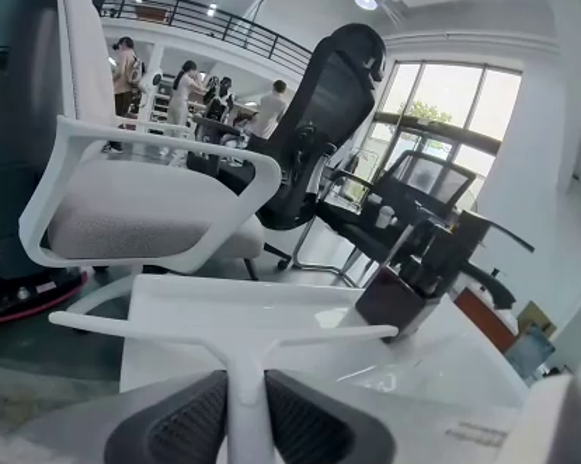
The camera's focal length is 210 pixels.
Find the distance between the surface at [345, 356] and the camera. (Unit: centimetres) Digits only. 17.2
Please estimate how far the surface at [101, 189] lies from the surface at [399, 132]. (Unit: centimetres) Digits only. 559.1
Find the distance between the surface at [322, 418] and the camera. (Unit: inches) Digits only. 2.4
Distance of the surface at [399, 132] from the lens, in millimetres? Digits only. 4614
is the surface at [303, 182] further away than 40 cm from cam yes
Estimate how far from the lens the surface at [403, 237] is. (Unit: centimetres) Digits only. 78.8
